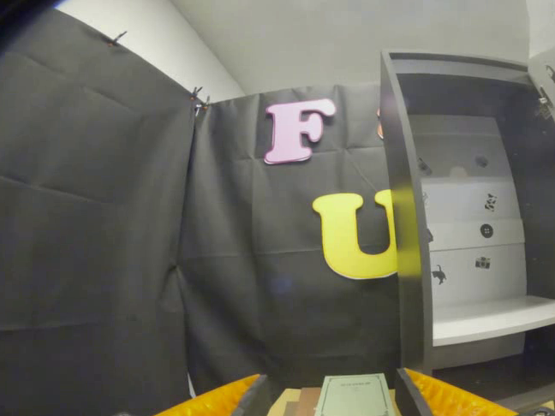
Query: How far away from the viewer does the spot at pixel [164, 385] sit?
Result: 27.4 in.
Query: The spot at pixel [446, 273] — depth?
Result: 24.0 in.
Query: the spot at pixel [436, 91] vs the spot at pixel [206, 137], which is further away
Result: The spot at pixel [206, 137].
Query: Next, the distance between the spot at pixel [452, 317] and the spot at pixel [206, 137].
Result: 46.3 in.
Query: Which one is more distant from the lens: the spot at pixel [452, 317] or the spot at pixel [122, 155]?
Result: The spot at pixel [122, 155].
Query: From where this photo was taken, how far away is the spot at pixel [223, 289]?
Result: 36.6 in.
